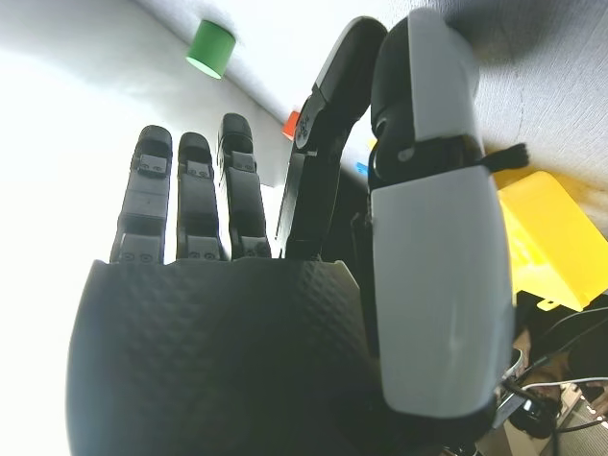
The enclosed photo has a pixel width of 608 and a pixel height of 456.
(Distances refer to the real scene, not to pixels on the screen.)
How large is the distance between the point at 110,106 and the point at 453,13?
1.188 ft

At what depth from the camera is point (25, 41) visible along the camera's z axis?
302 millimetres

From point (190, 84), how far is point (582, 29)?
41.4 cm

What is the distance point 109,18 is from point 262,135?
0.269 meters

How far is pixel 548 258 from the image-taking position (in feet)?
0.707

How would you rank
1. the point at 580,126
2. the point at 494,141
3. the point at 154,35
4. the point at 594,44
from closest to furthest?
the point at 594,44 → the point at 580,126 → the point at 494,141 → the point at 154,35

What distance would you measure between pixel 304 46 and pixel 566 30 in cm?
18.2

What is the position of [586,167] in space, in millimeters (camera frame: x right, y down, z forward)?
(189, -41, 206)

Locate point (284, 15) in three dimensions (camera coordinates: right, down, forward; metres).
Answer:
(-0.013, -0.146, 0.228)

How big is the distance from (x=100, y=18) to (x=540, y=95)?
15.82 inches

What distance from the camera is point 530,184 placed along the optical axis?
233 millimetres

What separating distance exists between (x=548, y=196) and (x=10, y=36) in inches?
18.71

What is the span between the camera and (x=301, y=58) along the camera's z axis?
0.283 metres

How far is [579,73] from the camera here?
0.137 meters

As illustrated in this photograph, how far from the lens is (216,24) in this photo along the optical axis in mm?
305

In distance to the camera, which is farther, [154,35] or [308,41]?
[154,35]

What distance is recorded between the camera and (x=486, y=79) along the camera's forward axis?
0.177m

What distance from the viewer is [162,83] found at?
40.1 cm

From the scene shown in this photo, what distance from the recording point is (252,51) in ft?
1.065

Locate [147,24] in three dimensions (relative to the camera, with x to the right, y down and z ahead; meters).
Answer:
(-0.176, -0.228, 0.372)

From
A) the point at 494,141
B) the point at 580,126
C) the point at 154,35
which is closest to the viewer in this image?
the point at 580,126

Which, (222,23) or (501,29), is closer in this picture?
(501,29)

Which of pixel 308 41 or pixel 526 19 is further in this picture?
pixel 308 41
